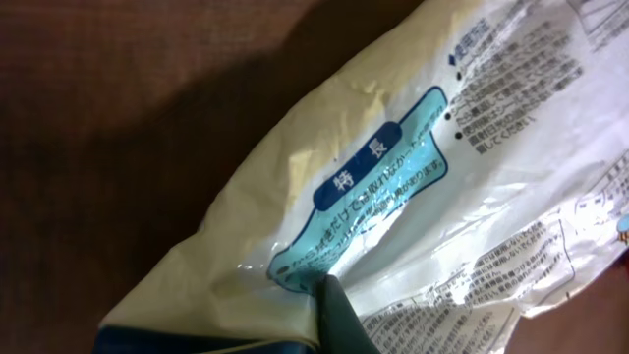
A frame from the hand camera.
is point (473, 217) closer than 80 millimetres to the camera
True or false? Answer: False
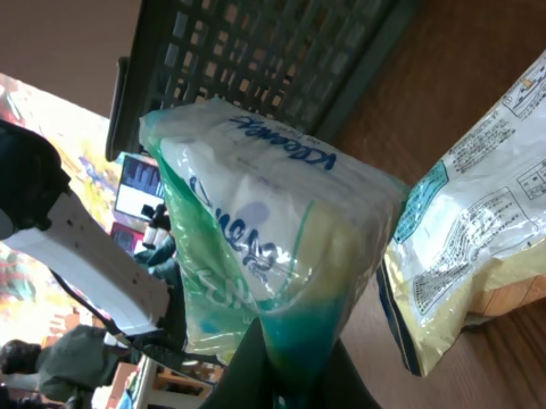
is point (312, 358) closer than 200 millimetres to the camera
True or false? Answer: True
